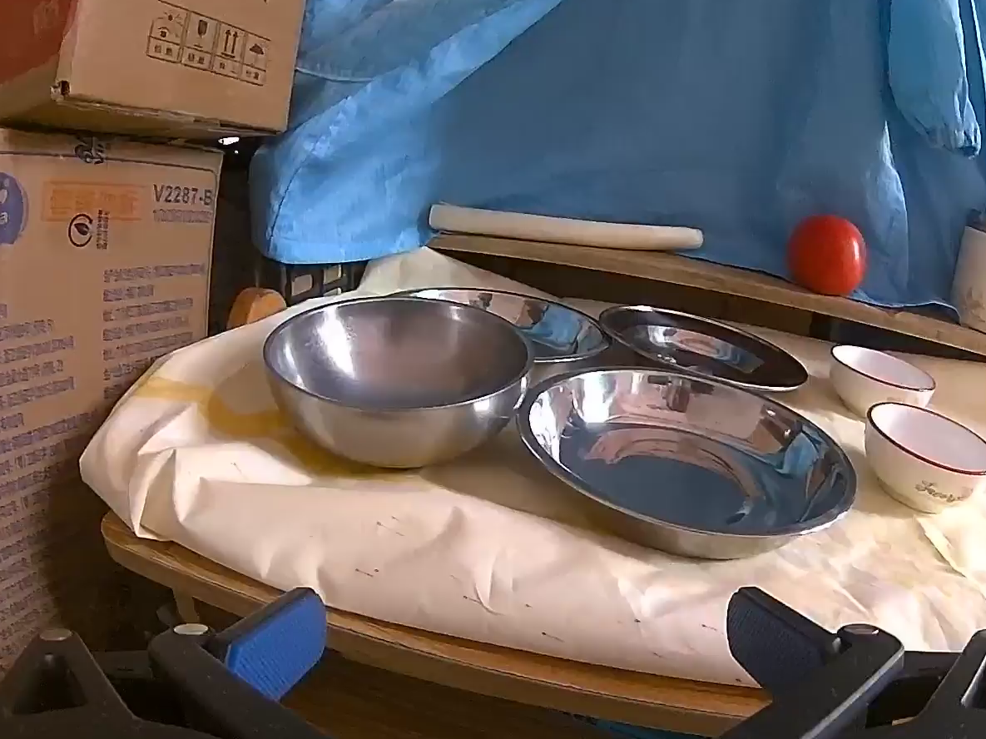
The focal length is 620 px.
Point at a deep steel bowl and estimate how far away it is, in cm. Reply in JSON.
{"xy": [392, 383], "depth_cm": 29.6}
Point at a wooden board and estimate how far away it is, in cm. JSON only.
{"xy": [479, 668], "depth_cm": 19.0}
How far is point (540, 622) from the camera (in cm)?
19.2
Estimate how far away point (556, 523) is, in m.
0.231
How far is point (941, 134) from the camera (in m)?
0.342
